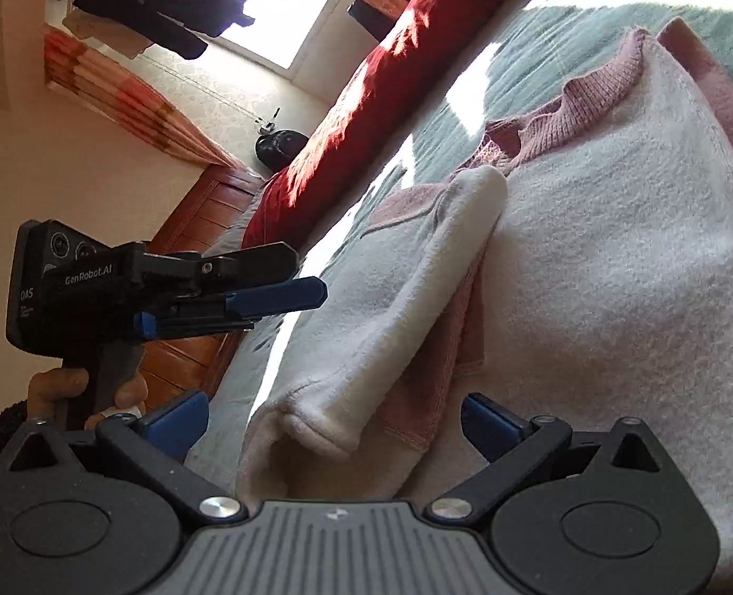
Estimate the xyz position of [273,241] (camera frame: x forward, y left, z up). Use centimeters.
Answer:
(131.6, 31.6, 19.3)

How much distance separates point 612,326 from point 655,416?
0.123ft

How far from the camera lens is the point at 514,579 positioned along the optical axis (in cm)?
3.9

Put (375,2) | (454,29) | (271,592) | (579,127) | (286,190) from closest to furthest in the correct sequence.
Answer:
(271,592)
(579,127)
(454,29)
(286,190)
(375,2)

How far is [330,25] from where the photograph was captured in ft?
7.168

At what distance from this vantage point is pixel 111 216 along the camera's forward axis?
1.531m

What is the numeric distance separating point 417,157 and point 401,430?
0.466m

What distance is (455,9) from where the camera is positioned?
23.03 inches

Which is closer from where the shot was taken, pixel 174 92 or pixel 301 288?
pixel 301 288

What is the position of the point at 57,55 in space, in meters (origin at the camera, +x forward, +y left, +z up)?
(1.357, 1.690, 1.387)

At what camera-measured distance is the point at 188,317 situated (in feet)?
0.782

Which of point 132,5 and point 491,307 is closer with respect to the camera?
point 491,307

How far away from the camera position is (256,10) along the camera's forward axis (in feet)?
7.000

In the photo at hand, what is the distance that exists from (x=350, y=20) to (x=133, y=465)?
276.6cm

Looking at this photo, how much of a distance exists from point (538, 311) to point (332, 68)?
9.315ft

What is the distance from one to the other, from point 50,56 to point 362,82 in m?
2.021

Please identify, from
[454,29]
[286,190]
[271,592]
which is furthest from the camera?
[286,190]

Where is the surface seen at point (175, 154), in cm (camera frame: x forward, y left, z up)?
(181.7, 100.0, 77.2)

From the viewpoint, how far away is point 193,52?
1.485 m

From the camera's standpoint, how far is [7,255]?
118.9 cm

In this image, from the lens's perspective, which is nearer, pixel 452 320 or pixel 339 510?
pixel 339 510

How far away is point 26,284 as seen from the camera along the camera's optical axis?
0.590ft

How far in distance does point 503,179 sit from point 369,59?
3.457 ft
